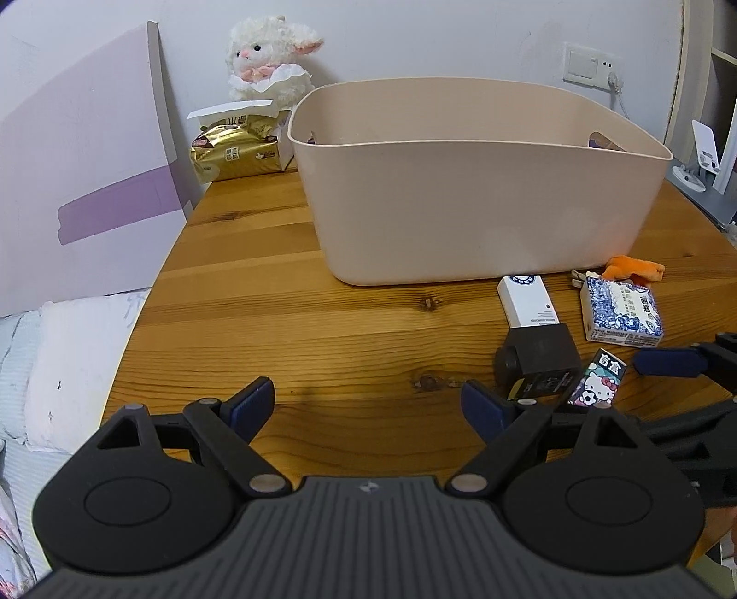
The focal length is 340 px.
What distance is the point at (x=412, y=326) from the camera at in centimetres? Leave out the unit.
23.5
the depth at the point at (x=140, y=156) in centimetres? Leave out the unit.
49.2
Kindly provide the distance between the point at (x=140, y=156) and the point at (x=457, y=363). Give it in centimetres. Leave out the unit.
63.5
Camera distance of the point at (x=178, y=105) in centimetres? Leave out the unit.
52.1
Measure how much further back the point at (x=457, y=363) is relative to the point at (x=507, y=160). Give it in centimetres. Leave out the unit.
4.2
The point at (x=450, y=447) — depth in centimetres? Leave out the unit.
17.4
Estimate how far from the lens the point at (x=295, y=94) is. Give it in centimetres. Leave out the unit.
44.5
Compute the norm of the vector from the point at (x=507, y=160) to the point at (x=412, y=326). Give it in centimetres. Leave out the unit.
12.5
